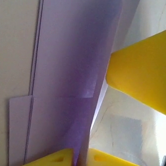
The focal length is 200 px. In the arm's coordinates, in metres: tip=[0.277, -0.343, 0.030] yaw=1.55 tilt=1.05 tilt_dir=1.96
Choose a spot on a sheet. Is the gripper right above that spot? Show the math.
Sheet: pixel (75, 40)
Where the gripper would land: (78, 158)
Gap right in the image ≈ 0.012 m
Gap up in the image ≈ 0.057 m
Image right, in the arm's axes = (cos(yaw), sin(yaw)) = (cos(1.55), sin(1.55)) = (0.021, 1.000)
Image up, in the arm's axes = (-sin(yaw), cos(yaw)) = (-1.000, 0.021)
Move = gap right * image right + gap up * image up = 0.012 * (0.021, 1.000) + 0.057 * (-1.000, 0.021) = (-0.057, 0.013) m
Goal = tip + move = (0.277, -0.343) + (-0.057, 0.013) = (0.220, -0.330) m
Length of the move = sqrt((-0.057)^2 + 0.013^2) = 0.058 m
Lined up (within 0.02 m)? 0.058 >= 0.02, so no
